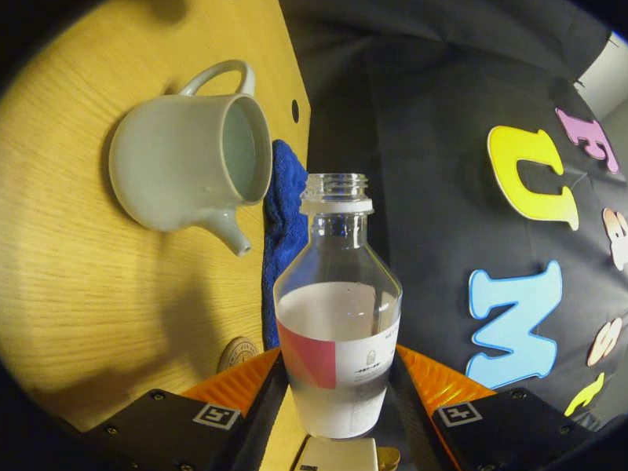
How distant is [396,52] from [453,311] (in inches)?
37.67

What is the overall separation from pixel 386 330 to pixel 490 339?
505 mm

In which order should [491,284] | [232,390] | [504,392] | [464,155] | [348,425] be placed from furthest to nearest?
[464,155] → [491,284] → [348,425] → [232,390] → [504,392]

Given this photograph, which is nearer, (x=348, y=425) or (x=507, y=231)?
(x=348, y=425)

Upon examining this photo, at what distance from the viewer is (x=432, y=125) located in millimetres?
537

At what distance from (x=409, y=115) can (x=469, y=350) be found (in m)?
0.656

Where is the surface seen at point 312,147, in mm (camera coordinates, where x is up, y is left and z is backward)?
(242, 8, -578)

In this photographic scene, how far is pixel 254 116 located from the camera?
103mm

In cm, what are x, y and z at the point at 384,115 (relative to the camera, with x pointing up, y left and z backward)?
(35.6, -17.4, -56.6)

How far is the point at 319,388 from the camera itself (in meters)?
0.094

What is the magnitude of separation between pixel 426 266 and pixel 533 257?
11.53 inches

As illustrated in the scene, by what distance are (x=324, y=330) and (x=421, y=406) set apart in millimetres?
51

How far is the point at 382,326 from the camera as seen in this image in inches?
3.49

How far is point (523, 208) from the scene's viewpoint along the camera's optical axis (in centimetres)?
44.7

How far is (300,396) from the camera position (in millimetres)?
108

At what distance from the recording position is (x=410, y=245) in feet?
1.590

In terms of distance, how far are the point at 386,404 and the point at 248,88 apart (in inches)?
23.34

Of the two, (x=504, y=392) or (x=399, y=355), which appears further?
(x=399, y=355)

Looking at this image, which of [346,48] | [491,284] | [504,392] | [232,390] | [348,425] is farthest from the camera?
[346,48]

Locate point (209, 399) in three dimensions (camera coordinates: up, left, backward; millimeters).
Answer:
(-71, 43, -72)

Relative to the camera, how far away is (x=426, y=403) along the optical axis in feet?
0.216

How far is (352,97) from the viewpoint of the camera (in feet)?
1.953
